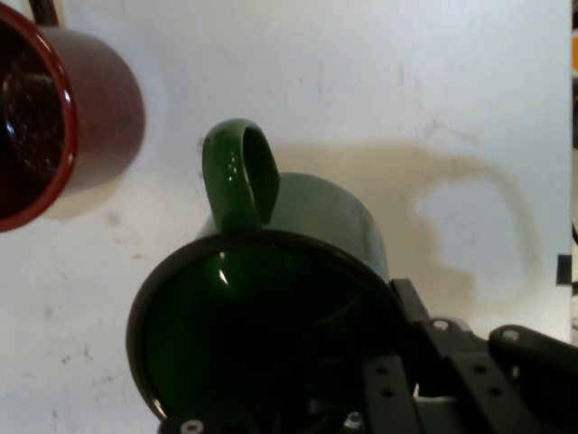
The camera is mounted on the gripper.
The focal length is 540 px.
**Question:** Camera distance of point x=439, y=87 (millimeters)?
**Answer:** About 285 mm.

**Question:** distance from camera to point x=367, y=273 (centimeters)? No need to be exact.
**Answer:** About 15 cm.

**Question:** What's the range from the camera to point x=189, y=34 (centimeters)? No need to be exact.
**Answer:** About 30 cm.

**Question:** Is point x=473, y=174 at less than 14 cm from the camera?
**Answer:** Nope.

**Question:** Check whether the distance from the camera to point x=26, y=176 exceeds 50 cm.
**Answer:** Nope.

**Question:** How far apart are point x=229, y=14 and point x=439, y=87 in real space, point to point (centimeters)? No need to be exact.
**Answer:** About 12 cm.

